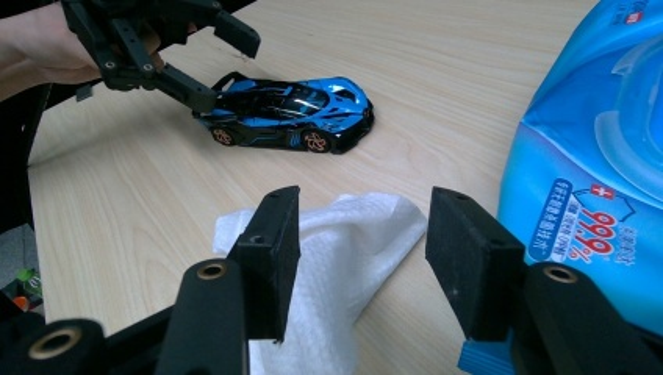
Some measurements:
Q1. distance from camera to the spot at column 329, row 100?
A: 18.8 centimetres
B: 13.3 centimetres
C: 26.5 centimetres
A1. C: 26.5 centimetres

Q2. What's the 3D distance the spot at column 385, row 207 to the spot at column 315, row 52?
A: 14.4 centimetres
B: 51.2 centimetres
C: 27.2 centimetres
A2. C: 27.2 centimetres

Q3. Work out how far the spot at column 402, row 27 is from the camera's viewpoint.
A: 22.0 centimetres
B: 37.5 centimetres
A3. B: 37.5 centimetres

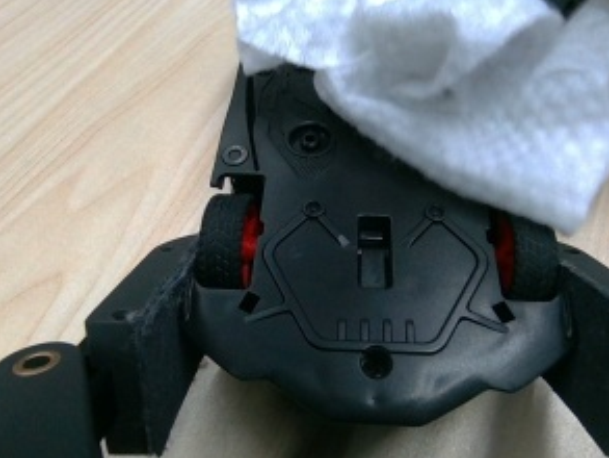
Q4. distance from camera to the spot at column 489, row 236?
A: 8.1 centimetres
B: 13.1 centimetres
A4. A: 8.1 centimetres

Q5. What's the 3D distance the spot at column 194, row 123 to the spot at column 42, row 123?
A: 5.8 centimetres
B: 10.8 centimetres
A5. A: 5.8 centimetres

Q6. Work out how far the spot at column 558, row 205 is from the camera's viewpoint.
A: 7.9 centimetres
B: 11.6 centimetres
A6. A: 7.9 centimetres

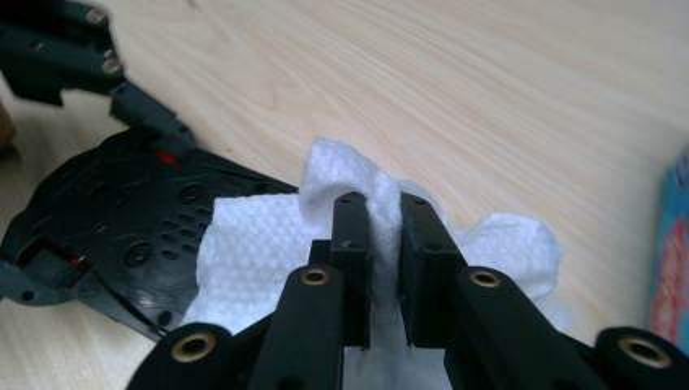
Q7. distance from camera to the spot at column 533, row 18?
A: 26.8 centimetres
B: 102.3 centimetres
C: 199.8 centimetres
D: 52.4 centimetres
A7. A: 26.8 centimetres

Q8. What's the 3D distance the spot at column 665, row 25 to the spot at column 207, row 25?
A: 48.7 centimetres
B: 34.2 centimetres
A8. B: 34.2 centimetres

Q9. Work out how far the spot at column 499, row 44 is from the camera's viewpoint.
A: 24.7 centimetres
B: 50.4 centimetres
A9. A: 24.7 centimetres

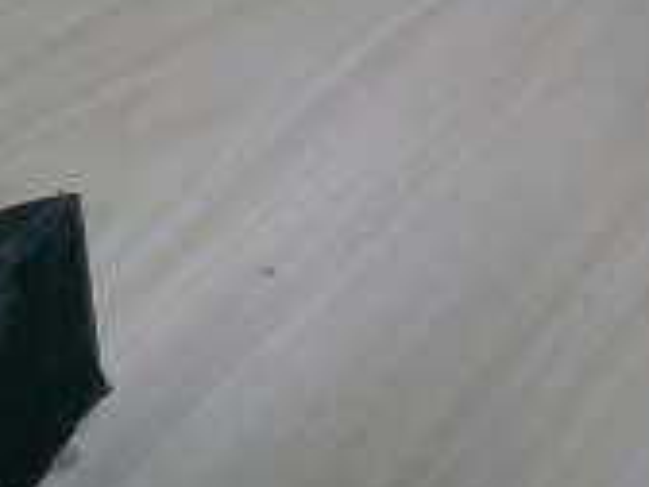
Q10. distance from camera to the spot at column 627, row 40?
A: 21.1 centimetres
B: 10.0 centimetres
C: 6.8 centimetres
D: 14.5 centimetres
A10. A: 21.1 centimetres

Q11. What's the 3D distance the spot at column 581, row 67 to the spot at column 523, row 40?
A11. 1.7 centimetres

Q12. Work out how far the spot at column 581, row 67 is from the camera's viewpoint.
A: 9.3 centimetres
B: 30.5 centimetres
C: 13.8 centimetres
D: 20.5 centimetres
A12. D: 20.5 centimetres

